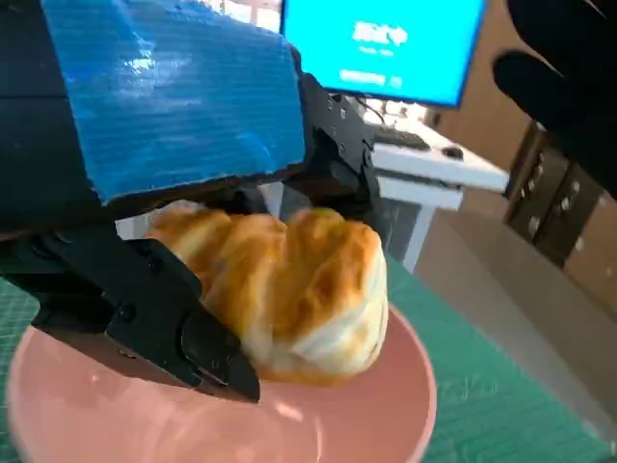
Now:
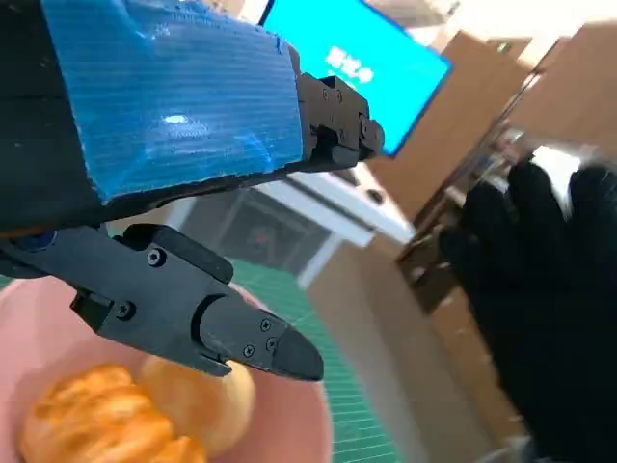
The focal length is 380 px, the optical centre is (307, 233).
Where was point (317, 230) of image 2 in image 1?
[405, 207]
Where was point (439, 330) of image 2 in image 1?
[580, 279]
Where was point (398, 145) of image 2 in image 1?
[459, 92]
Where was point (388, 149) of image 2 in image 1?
[446, 101]
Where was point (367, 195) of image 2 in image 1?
[442, 155]
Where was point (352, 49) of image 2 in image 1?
[380, 19]
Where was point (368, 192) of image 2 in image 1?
[442, 151]
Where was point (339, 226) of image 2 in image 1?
[426, 196]
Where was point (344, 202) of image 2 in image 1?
[420, 169]
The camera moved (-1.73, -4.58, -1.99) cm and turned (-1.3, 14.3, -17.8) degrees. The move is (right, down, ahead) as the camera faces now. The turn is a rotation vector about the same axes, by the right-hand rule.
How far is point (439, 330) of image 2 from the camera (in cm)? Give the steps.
Same point in image 1: (580, 279)
Lens distortion: small
Without the rotation = (580, 279) rotated by (1.3, -14.3, 17.8) degrees = (435, 323)
Disparity in y = 323 - 330 = -7 px, too small to triangulate
Estimated depth ~ 247.9 cm
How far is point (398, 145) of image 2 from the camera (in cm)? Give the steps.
Same point in image 1: (459, 92)
Lens distortion: small
Without the rotation = (459, 92) rotated by (1.3, -14.3, 17.8) degrees = (393, 129)
Disparity in y = 129 - 145 = -16 px
Pixels from centre = 129 - 233 = -104 px
Depth = (focal length * move down - pixels from centre * move ahead) / disparity = (380 * (-4.58) - (-104) * (-1.99)) / (-16) = (-1740.4 - 206.96) / (-16) = -1947.36 / (-16) = 121.7 cm
